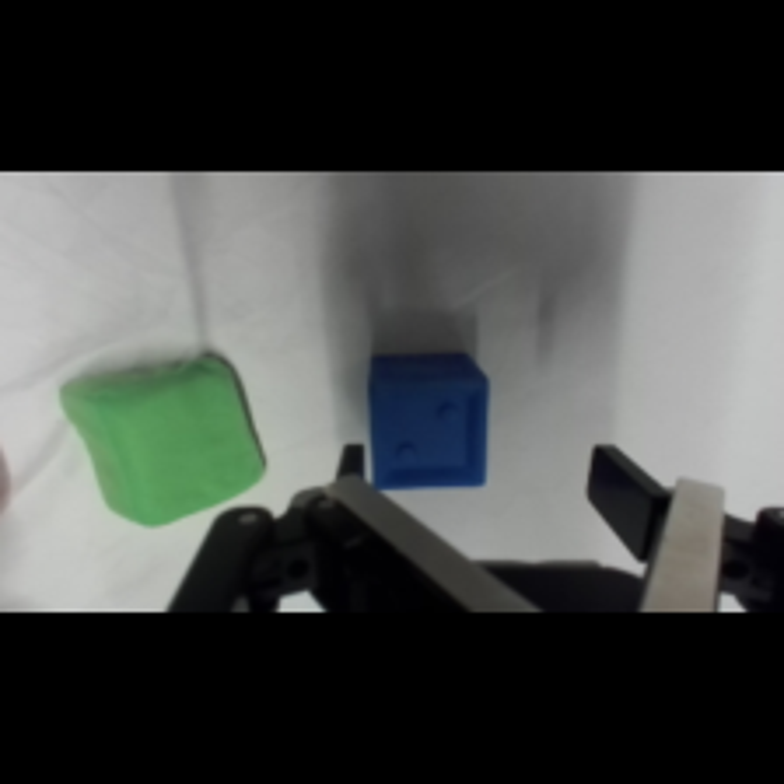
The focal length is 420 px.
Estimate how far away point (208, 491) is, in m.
0.221
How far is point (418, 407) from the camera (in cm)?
18.4
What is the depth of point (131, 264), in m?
0.218
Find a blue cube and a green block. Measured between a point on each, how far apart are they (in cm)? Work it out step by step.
Blue cube: at (428, 414), depth ≈ 18.5 cm
Green block: at (166, 446), depth ≈ 20.8 cm
Difference in the image plane ≈ 12.8 cm
Depth difference = 20.8 - 18.5 = 2.3 cm
Total distance = sqrt(difference in the image plane^2 + depth difference^2) = sqrt(12.8^2 + 2.3^2) = 13.0 cm
